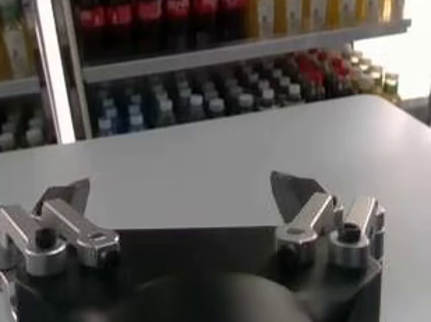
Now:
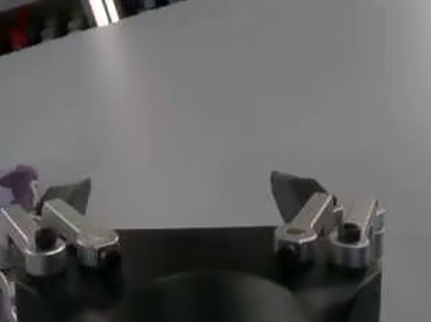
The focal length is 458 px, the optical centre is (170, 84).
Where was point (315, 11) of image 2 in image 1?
[242, 165]
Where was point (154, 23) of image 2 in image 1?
[98, 151]
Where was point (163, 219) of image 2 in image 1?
out of view
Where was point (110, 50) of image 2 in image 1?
[52, 175]
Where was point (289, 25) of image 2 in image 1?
[216, 175]
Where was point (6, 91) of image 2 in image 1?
out of view
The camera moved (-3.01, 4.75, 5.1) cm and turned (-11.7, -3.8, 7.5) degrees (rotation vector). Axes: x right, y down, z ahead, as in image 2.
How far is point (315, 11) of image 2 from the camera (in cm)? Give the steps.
Same point in image 1: (242, 165)
Lens distortion: small
Without the rotation = (242, 165) rotated by (11.7, 3.8, -7.5) degrees = (276, 59)
Parallax in y = 59 - 11 = 48 px
Pixels from centre = 59 - 84 = -25 px
Depth = (focal length × move down - pixels from centre × move ahead) / parallax = (458 × 4.75 - (-25) × 5.1) / 48 = (2175.5 - (-127.5)) / 48 = 2303 / 48 = 48.0 cm
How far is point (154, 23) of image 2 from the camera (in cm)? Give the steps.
Same point in image 1: (98, 151)
Lens distortion: small
Without the rotation = (98, 151) rotated by (11.7, 3.8, -7.5) degrees = (133, 64)
Parallax in y = 64 - 23 = 41 px
Pixels from centre = 64 - 84 = -20 px
Depth = (focal length × move down - pixels from centre × move ahead) / parallax = (458 × 4.75 - (-20) × 5.1) / 41 = (2175.5 - (-102)) / 41 = 2277.5 / 41 = 55.5 cm
